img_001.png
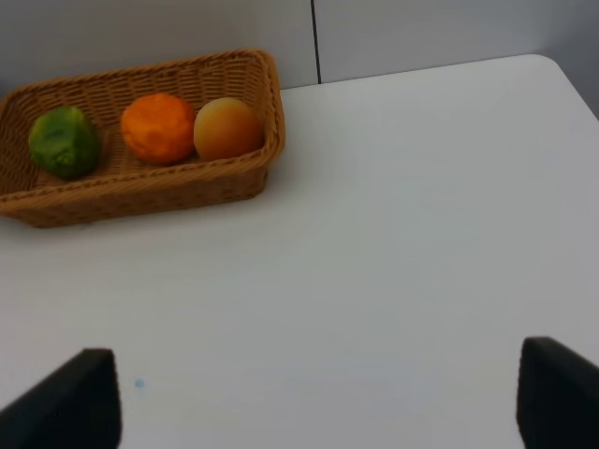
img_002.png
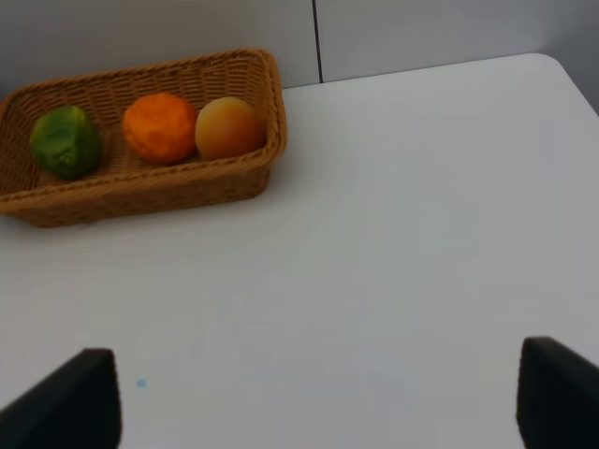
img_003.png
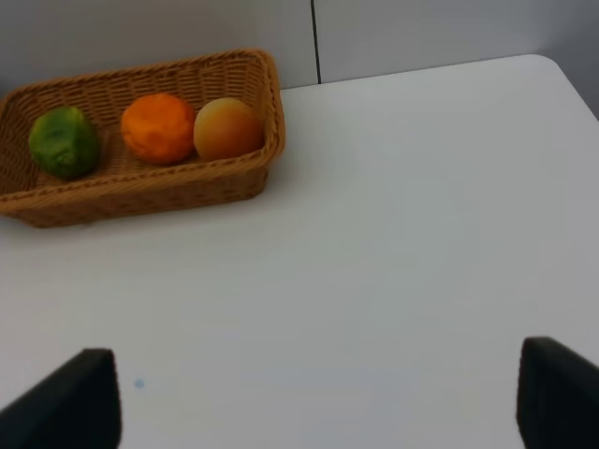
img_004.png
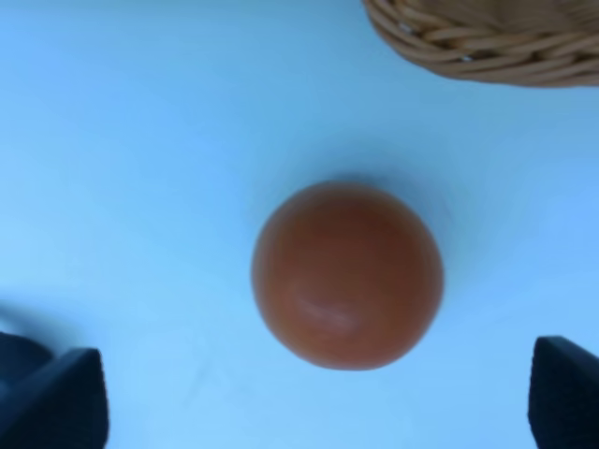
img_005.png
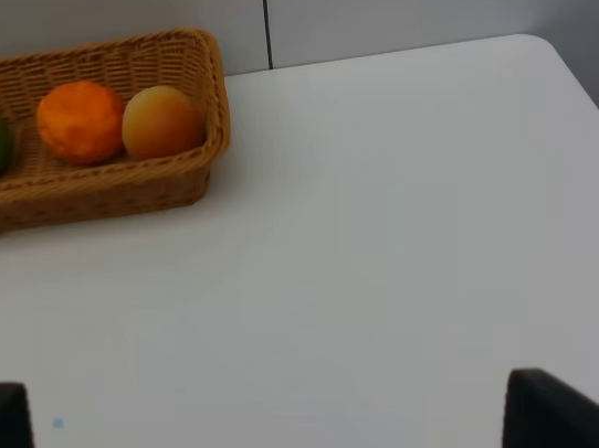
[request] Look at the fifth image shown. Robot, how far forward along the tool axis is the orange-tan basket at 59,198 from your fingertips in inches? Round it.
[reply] 15 inches
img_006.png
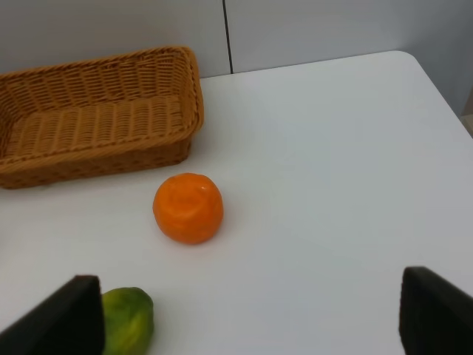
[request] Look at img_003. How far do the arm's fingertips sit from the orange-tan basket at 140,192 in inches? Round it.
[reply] 16 inches
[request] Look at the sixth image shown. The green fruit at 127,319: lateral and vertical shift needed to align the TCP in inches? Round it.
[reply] Left: 4 inches, down: 7 inches
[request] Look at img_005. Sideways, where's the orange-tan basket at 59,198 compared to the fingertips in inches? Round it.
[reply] Left: 6 inches
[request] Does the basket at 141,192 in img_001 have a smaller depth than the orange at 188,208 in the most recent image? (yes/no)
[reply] No
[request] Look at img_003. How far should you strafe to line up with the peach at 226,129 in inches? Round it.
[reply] Left: 3 inches
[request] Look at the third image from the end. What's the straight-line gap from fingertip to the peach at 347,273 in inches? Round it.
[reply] 2 inches
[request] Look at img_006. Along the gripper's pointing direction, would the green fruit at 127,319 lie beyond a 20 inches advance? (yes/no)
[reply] No
